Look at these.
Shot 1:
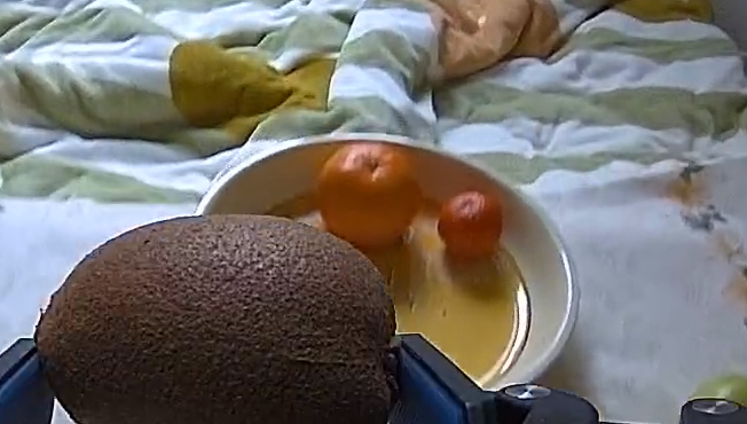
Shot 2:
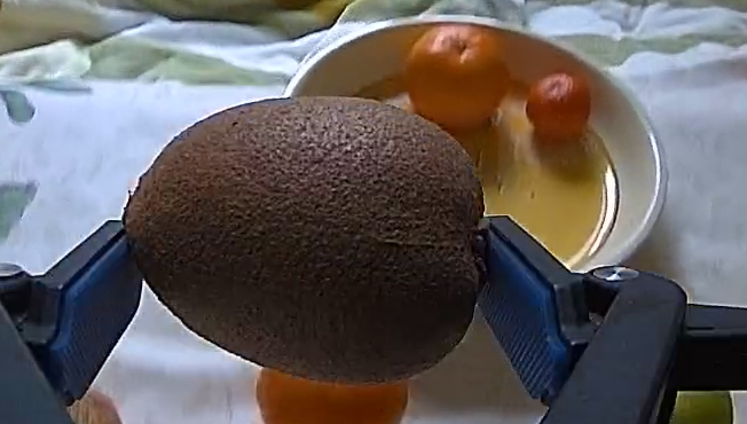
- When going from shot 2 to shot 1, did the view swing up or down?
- up
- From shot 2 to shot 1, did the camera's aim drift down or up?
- up
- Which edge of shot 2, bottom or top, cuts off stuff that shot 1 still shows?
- top
